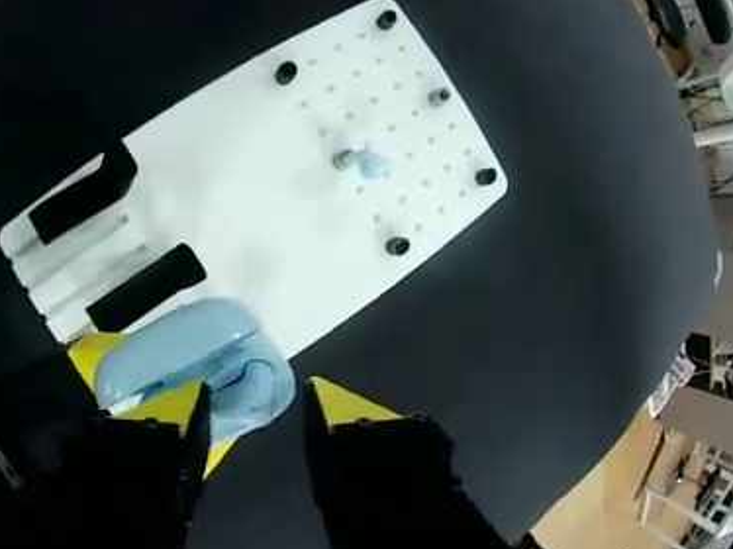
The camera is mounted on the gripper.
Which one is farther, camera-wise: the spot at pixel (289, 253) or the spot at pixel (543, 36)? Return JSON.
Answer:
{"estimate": "spot at pixel (543, 36)"}
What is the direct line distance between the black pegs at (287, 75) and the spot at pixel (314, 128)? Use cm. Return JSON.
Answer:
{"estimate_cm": 3.5}
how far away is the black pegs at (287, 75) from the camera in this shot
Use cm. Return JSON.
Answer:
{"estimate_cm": 21.3}
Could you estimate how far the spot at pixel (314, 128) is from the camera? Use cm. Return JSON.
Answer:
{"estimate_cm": 22.9}
